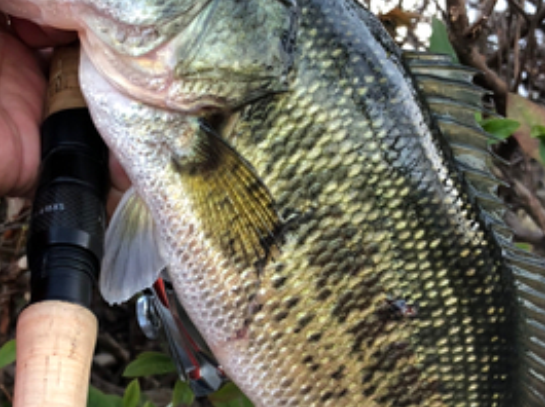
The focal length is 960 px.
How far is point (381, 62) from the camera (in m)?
0.39
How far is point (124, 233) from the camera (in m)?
0.40
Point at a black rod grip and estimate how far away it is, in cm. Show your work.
Location: (68, 204)
Endpoints: (64, 299), (75, 60)
Span in pixels = √((75 - 64)² + (299 - 60)²) = 239 px
Physical span ≈ 9.5 cm
Depth = focal length · physical span / span in pixels = 960 · 9.5 / 239 = 38.2 cm
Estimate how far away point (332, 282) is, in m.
0.38
